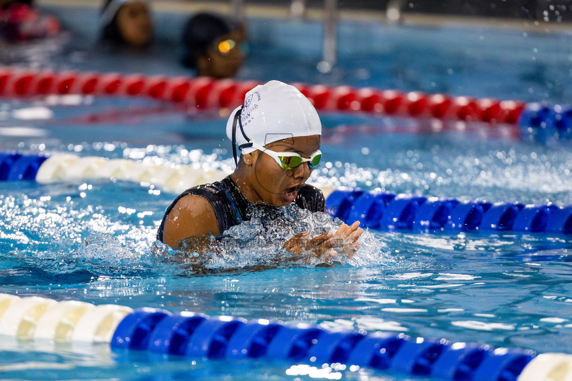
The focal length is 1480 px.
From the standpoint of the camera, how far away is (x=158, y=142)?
12250 mm

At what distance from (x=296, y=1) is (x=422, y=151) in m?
9.77

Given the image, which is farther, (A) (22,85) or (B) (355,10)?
(B) (355,10)

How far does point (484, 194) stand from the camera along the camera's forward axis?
9484 millimetres

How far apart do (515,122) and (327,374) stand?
33.1 feet

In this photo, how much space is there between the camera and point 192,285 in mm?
5836

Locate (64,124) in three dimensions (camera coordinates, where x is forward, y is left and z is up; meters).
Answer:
(13.48, 2.02, 0.60)

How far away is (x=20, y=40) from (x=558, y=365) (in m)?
18.5

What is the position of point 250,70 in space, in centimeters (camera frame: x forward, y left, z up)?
(1980, 47, 161)

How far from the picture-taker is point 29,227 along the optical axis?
7.89 m

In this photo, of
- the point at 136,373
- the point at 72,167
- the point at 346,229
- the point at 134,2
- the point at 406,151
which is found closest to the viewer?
the point at 136,373

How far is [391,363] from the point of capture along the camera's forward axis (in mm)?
4473

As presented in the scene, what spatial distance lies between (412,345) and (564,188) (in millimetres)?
5402

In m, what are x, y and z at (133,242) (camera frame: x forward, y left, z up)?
(7.43, 0.76, -0.26)

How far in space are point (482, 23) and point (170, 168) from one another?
34.4ft

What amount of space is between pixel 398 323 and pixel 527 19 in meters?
14.3

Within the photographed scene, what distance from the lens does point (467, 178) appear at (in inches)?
406

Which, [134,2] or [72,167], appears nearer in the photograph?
[72,167]

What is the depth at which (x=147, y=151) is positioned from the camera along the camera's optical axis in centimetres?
1156

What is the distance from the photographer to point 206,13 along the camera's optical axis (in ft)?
55.8

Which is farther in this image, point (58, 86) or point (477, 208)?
point (58, 86)

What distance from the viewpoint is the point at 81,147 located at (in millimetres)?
11680

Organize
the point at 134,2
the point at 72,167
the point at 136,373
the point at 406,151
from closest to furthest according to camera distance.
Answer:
the point at 136,373, the point at 72,167, the point at 406,151, the point at 134,2
